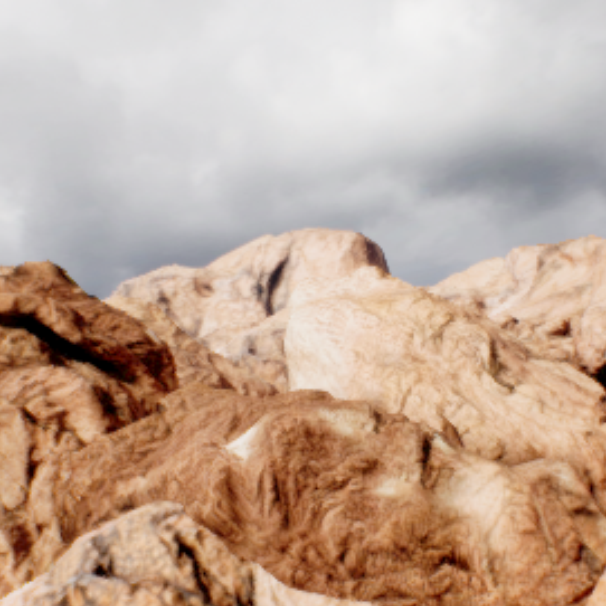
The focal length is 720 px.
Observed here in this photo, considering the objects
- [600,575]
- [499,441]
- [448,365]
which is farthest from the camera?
[448,365]

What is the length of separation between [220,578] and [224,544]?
4.94 feet

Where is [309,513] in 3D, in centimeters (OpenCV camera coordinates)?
(38, 869, 2903)

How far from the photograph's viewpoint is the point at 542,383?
38876 mm

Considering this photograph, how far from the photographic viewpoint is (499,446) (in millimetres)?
34930

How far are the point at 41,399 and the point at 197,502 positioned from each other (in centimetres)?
1473

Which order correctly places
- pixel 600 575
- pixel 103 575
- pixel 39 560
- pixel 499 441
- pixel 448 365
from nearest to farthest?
pixel 103 575 → pixel 600 575 → pixel 39 560 → pixel 499 441 → pixel 448 365

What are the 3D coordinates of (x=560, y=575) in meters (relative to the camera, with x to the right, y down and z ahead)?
(10.90, 11.59, 28.93)

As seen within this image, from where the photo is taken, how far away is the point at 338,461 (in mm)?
30419

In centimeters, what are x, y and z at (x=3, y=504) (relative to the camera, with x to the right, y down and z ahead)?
(-1399, 966, 3494)

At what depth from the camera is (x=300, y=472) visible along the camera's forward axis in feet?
97.3

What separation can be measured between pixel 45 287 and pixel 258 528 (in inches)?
1235

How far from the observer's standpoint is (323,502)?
2929cm

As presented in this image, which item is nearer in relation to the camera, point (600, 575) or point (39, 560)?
point (600, 575)

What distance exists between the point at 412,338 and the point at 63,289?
28.4m

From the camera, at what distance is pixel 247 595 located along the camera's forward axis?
2823 centimetres

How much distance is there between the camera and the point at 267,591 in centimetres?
2846

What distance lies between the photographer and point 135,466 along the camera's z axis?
114ft

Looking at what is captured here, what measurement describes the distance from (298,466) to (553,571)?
11.6 metres

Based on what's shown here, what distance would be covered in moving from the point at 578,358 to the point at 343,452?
52979 millimetres

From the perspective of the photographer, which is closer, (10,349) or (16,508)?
(16,508)

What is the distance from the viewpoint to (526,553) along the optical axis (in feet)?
94.5

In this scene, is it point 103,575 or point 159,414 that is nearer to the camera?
point 103,575
